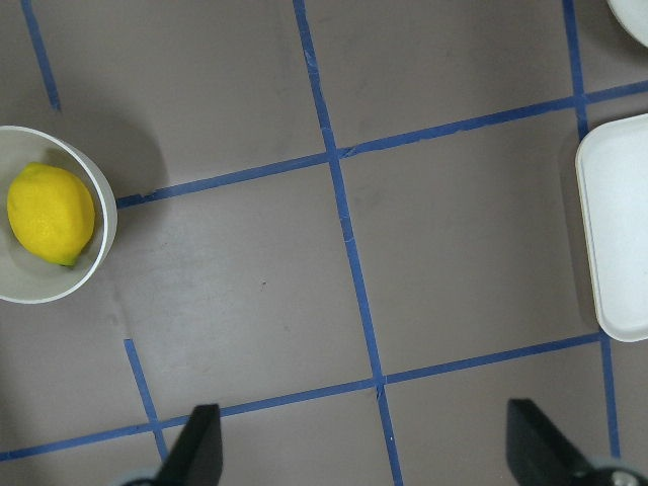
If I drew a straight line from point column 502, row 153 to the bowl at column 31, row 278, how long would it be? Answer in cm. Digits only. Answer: 45.5
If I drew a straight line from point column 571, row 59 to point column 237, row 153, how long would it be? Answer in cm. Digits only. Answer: 32.2
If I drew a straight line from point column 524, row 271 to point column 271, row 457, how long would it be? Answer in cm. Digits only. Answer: 33.2
